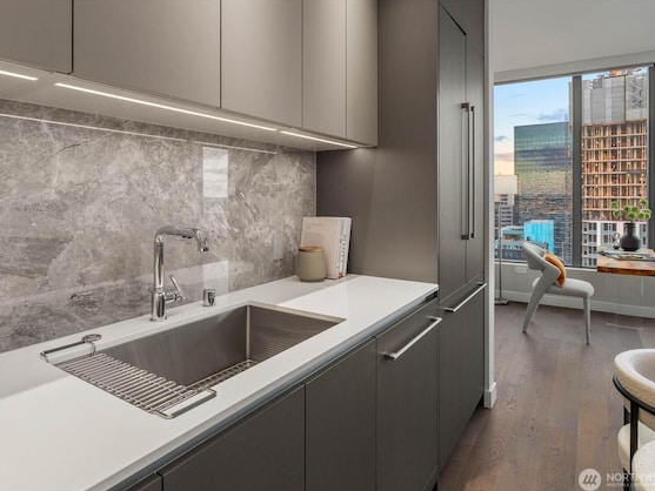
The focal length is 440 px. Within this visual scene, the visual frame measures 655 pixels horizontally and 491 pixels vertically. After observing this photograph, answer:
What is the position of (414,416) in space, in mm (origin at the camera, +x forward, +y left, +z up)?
(1662, -322, -635)

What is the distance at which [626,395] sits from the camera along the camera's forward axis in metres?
1.22

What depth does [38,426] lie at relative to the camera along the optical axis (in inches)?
27.7

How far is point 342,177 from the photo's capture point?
85.6 inches

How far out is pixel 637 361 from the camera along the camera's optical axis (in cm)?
139

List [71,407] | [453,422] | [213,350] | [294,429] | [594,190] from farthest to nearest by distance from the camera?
[594,190], [453,422], [213,350], [294,429], [71,407]

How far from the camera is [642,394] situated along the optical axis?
117 centimetres

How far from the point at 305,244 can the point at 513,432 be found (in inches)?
61.9

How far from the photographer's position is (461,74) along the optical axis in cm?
225

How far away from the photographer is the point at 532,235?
5767 mm

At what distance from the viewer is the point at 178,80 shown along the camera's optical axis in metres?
1.06

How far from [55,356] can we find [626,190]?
593 centimetres

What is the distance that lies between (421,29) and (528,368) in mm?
2684

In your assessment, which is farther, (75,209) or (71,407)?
(75,209)

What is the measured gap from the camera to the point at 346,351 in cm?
120

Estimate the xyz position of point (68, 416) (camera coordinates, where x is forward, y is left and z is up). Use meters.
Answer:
(0.74, 0.44, -0.29)

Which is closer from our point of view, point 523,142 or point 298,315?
point 298,315

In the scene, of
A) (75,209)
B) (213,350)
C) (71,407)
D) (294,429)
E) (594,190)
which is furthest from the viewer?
(594,190)

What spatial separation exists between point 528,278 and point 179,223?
16.9ft

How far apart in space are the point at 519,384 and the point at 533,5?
3.06m

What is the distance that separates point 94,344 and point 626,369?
1416 millimetres

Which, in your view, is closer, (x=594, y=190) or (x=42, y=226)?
(x=42, y=226)

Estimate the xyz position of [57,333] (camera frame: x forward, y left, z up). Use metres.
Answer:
(1.16, 0.73, -0.24)
